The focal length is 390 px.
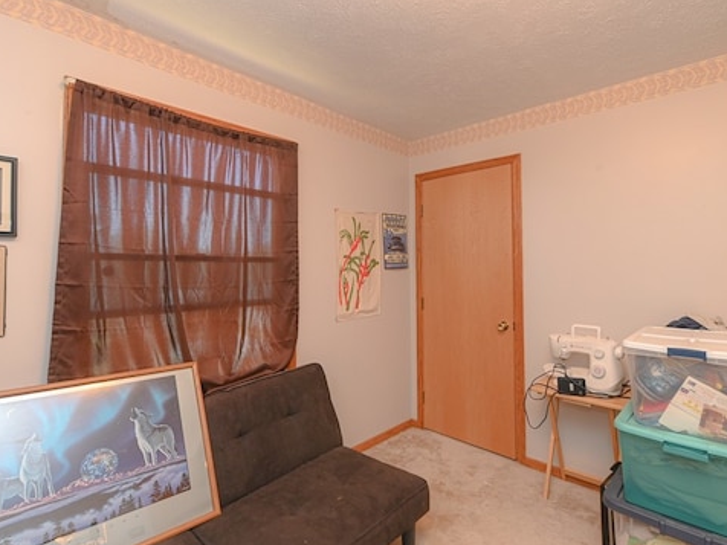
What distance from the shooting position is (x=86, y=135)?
1.67m

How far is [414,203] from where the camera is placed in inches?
134

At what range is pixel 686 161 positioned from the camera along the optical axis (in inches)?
84.2

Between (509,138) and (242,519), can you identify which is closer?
(242,519)

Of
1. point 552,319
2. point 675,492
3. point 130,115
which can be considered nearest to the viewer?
point 675,492

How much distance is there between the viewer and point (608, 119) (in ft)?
7.84

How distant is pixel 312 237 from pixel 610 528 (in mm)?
2260

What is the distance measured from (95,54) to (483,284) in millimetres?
2676

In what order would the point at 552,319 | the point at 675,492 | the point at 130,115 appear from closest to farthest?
1. the point at 675,492
2. the point at 130,115
3. the point at 552,319

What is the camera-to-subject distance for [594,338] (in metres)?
2.35

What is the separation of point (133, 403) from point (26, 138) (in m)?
1.14

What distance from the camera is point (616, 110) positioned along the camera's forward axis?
7.74 feet

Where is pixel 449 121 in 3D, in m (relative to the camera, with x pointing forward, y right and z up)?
(2.94, 0.66, 1.16)

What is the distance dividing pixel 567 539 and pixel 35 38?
10.9 ft

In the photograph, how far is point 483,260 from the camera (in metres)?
3.00

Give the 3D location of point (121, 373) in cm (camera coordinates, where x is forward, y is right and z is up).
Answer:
(168, -100, -42)

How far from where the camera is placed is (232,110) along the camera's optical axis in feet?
7.28

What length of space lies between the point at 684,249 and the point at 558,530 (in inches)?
66.8

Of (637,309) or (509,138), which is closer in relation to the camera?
(637,309)

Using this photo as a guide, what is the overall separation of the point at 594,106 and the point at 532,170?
20.9 inches

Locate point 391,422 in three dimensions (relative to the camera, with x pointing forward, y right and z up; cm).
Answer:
(328, 24, -123)

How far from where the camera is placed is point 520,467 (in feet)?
9.08

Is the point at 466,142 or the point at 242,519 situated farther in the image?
the point at 466,142
